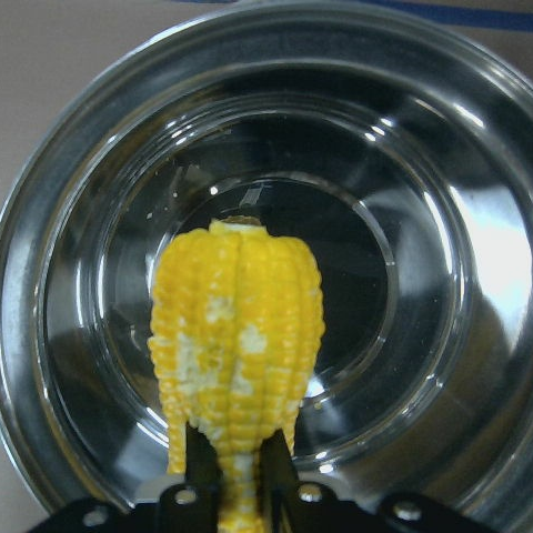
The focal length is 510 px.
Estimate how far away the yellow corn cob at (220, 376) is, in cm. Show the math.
Physical size ≈ 4.1 cm
Edge pixels: (156, 372), (305, 382)
Size in the image = √((305 - 156)² + (382 - 372)²) = 149 px
Distance from the camera = focal length · physical size / size in the image = 510 · 4.1 / 149 = 14.0 cm
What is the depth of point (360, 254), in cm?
29.1
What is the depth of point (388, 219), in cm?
28.0
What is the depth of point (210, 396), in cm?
13.5
